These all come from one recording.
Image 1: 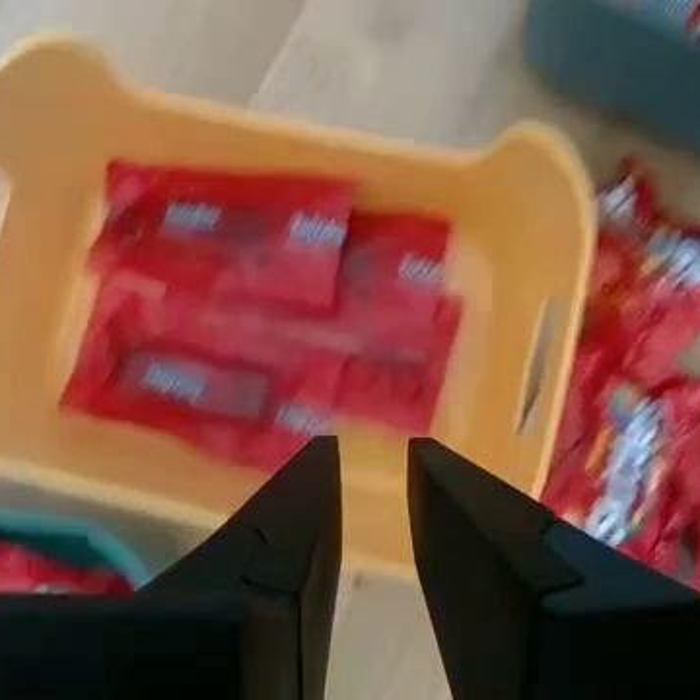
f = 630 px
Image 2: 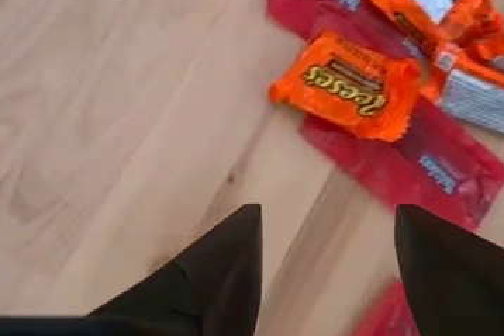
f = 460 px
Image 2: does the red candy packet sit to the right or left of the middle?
Right

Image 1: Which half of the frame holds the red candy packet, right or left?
Left

